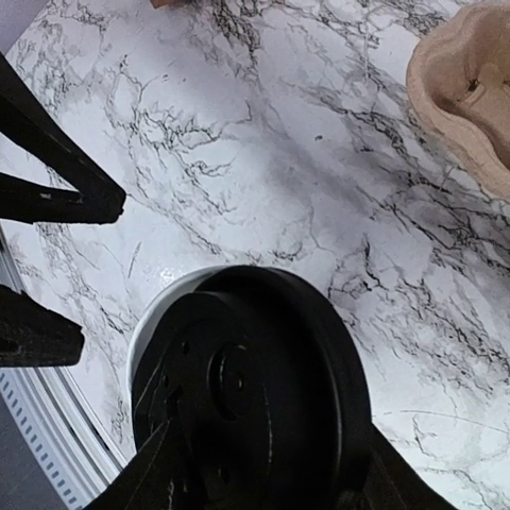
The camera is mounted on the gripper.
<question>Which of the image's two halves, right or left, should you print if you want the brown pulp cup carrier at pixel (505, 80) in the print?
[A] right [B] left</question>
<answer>[A]</answer>
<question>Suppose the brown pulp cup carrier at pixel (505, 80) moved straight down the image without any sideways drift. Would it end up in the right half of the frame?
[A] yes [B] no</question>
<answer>[A]</answer>
